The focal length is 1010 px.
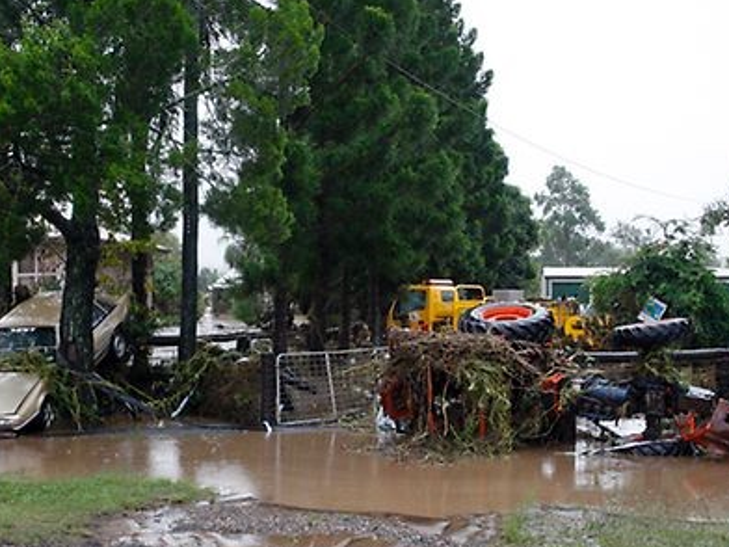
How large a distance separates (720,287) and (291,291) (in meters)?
11.2

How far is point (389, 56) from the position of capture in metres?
18.6

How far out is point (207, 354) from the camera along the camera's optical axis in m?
17.3

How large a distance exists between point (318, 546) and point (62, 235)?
10118 mm

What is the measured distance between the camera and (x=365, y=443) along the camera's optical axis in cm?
1354

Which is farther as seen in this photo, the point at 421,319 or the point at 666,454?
the point at 421,319

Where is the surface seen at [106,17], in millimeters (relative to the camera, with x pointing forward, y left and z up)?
(13702, 3468, 3435)

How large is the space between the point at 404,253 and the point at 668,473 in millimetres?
8187

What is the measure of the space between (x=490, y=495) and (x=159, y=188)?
287 inches

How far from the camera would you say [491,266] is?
37221 mm

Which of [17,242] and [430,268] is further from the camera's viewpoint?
[430,268]

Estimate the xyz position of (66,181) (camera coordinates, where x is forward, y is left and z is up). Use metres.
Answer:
(13.82, 4.09, 1.26)

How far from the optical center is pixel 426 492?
1017 centimetres

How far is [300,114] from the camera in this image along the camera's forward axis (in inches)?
719

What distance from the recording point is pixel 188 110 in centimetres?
1588

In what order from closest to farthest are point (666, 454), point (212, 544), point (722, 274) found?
point (212, 544), point (666, 454), point (722, 274)

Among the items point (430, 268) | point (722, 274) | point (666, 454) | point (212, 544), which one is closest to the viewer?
point (212, 544)

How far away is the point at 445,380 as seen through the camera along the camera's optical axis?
12929mm

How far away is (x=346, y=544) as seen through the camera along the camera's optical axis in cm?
767

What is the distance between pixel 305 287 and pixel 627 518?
11055 mm

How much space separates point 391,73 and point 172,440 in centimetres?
881

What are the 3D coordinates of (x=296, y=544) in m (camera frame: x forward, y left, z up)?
(7.65, 0.52, -2.07)

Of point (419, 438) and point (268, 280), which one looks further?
point (268, 280)
